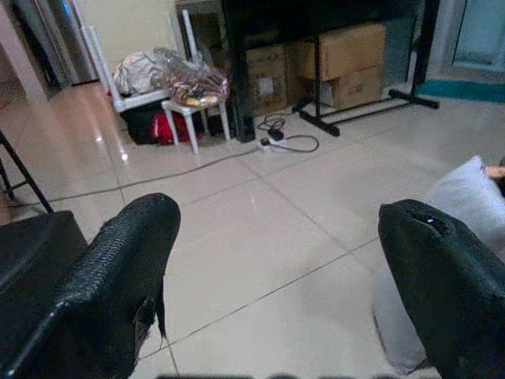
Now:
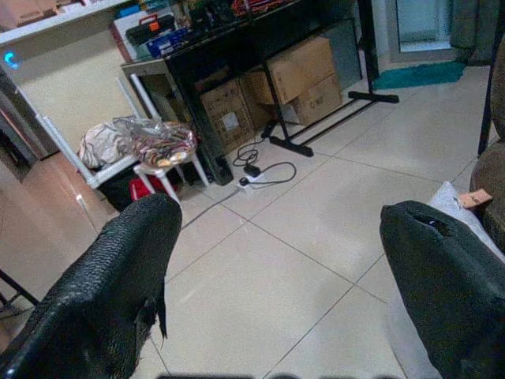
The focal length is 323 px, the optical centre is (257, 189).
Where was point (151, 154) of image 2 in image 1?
[183, 90]
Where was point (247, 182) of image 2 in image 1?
[268, 143]
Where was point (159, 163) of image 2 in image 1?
[188, 101]
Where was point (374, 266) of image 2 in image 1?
[372, 242]
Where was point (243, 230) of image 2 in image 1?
[252, 184]
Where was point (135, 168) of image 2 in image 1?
[163, 103]
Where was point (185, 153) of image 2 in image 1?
[215, 98]
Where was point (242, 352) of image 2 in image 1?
[223, 285]
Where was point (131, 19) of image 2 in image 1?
out of view
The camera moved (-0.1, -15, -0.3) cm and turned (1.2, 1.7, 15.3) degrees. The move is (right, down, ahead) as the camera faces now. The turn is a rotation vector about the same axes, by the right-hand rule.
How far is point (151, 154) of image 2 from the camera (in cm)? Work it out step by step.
Same point in image 1: (183, 90)
Lens distortion: small
With the camera's turn undone = (183, 90) rotated by (-1.2, -1.7, -15.3) degrees = (151, 121)
Parallax in y = 121 - 154 = -33 px
Pixels from centre = 121 - 189 = -68 px
Depth = (focal length · move down - pixels from centre · move ahead) / parallax = (323 · (-15) - (-68) · (-0.3)) / (-33) = (-4845 - 20.4) / (-33) = -4865.4 / (-33) = 147.4 cm
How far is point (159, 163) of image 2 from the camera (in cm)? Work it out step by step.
Same point in image 1: (188, 101)
Lens distortion: small
With the camera's turn undone = (188, 101) rotated by (-1.2, -1.7, -15.3) degrees = (158, 130)
Parallax in y = 130 - 163 = -33 px
Pixels from centre = 130 - 189 = -59 px
Depth = (focal length · move down - pixels from centre · move ahead) / parallax = (323 · (-15) - (-59) · (-0.3)) / (-33) = (-4845 - 17.7) / (-33) = -4862.7 / (-33) = 147.4 cm
